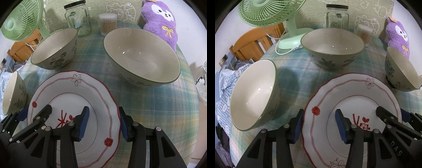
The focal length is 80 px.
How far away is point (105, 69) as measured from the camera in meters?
0.163

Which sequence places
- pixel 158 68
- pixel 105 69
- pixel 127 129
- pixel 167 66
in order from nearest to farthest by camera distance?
pixel 127 129, pixel 167 66, pixel 158 68, pixel 105 69

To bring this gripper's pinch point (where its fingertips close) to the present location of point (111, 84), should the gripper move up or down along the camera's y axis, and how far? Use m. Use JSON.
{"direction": "up", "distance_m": 0.044}

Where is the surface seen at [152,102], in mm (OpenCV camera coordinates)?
(92, 26, 126)

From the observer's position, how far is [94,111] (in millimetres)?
120

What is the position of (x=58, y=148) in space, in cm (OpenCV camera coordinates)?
(-8.6, 11.4, 10.2)

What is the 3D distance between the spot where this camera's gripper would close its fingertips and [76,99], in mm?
50

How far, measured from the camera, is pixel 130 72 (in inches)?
2.83

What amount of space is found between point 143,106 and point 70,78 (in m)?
0.136

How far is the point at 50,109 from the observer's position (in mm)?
125

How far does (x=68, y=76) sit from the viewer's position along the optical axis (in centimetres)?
12.8

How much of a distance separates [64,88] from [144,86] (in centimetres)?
13.0

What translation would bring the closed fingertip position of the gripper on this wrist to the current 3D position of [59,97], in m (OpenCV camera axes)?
(-0.084, -0.019, 0.007)

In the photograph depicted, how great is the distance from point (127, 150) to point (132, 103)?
3.22 inches

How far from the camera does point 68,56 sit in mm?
138

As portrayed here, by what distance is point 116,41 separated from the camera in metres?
0.113

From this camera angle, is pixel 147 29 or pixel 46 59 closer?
pixel 46 59

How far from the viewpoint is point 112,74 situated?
157 mm

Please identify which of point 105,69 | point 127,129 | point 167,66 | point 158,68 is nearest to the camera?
point 127,129

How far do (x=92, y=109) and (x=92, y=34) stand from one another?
257mm

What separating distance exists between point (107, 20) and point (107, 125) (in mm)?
250

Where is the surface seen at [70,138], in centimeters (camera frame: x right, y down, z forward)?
(-2.9, 4.5, 5.7)

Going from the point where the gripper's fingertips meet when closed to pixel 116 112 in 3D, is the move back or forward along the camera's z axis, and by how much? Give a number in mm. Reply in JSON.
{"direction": "back", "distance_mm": 34}

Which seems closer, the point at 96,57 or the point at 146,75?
the point at 146,75

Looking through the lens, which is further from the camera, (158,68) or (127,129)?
(158,68)

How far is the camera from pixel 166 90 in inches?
5.18

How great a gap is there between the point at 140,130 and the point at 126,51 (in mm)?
134
